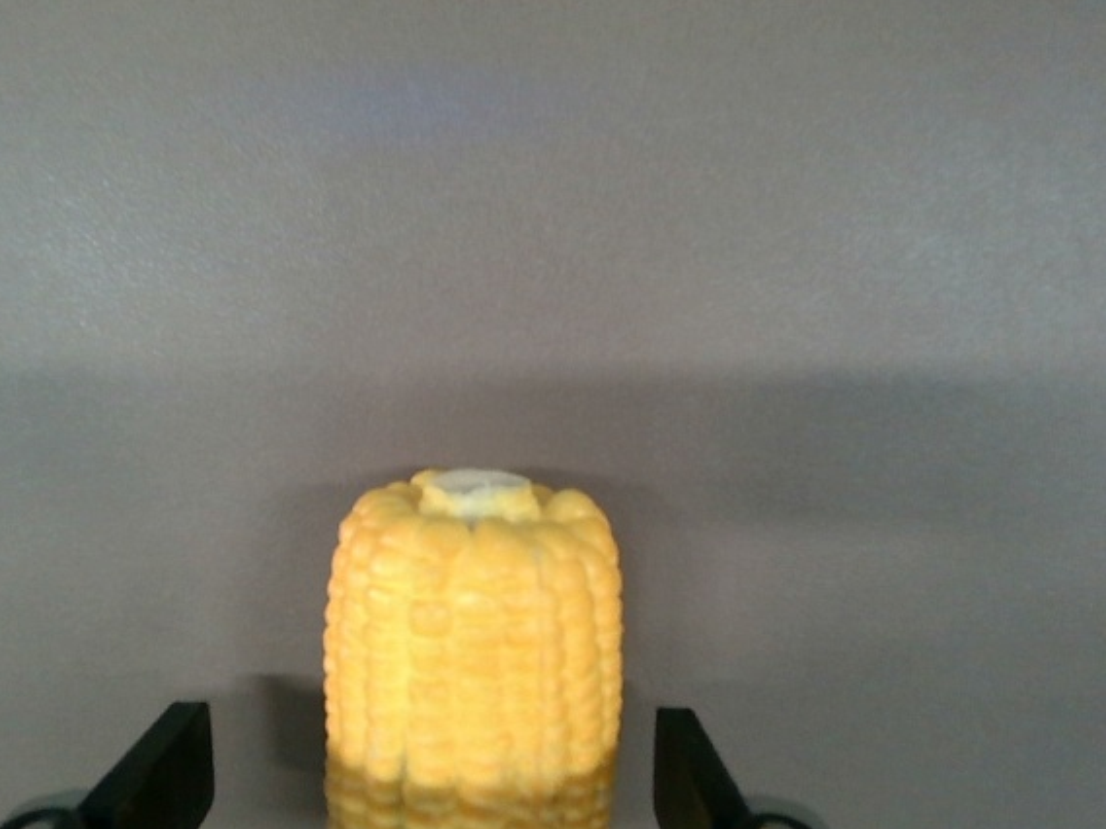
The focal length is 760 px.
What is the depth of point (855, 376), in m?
0.14
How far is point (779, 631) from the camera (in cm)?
15.3
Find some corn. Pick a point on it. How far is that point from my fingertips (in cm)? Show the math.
Where the fingertips would meet: at (440, 724), depth ≈ 16.4 cm
Corn: at (474, 672), depth ≈ 11.2 cm
Forward = object depth - fingertip depth = 11.2 - 16.4 = -5.2 cm
Right of the fingertips ≈ 0.8 cm
Down from the fingertips ≈ -2.7 cm
Total distance = sqrt(forward^2 + right^2 + down^2) = sqrt((-5.2)^2 + 0.8^2 + (-2.7)^2) = 5.9 cm
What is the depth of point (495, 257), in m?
0.14
